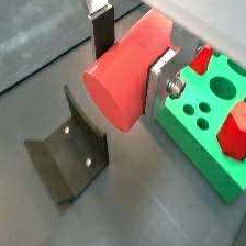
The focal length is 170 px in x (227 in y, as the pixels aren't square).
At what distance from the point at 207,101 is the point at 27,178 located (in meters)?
0.36

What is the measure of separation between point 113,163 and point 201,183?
0.531 ft

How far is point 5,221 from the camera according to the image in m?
0.28

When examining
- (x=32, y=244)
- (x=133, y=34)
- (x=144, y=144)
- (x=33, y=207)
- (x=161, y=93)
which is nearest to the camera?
(x=161, y=93)

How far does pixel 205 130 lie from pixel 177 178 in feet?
0.27

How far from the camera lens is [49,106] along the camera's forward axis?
0.40m

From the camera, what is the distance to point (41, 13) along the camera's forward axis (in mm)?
454

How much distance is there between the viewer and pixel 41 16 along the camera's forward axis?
1.489 ft

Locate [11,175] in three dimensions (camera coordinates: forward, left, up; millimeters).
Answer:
(320, 212, -74)

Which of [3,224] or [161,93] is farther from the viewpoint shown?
[3,224]

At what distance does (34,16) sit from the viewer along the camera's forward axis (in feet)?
1.46

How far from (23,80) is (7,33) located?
0.310ft

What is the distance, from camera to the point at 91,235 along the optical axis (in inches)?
10.78

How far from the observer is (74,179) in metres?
0.31

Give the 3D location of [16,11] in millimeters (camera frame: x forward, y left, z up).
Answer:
(428, 275, 218)

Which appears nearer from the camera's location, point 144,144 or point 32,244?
point 32,244

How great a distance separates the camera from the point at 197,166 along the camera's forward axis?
1.057 ft
